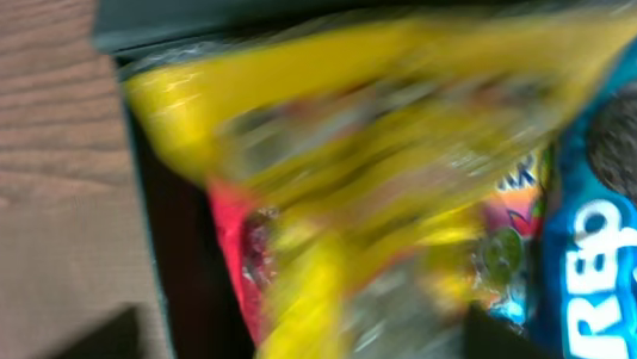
The distance from the camera to pixel column 550, row 226 comes out to 0.15 m.
Along the camera's viewing axis, pixel column 597, row 179 is 0.14 m out.
The distance from the camera to pixel column 7, row 72 comes out to 0.21 m.
Pixel column 24, row 87 sits 0.21 m from the camera.
The depth of pixel column 278, row 8 is 0.11 m.
